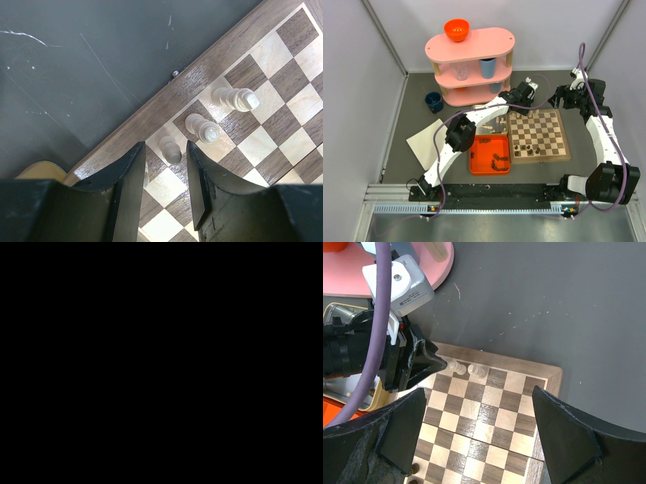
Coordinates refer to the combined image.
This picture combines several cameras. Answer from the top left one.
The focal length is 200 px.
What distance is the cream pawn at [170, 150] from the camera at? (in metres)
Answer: That's 0.153 metres.
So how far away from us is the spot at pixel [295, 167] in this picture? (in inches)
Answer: I'd say 7.8 inches.
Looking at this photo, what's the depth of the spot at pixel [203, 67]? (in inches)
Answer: About 6.8 inches from the camera.
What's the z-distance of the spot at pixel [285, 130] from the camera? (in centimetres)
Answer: Somewhere near 19.0 centimetres.
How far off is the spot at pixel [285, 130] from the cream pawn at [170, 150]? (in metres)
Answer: Roughly 0.120 metres.
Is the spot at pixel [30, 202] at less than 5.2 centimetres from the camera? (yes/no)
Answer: yes
